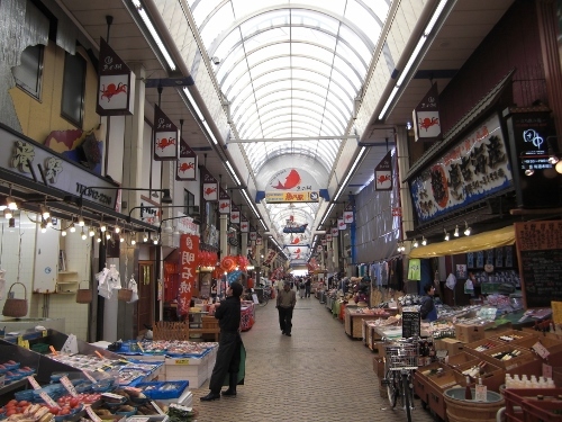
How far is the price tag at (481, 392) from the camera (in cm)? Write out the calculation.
Edges: (480, 383), (480, 401)
Physical size ≈ 16.7 cm
Size in the image = 401 − 383 = 18 px
Focal length ≈ 450 px
Depth = focal length × physical size / size in the image = 450 × 16.7 / 18 = 417.5 cm
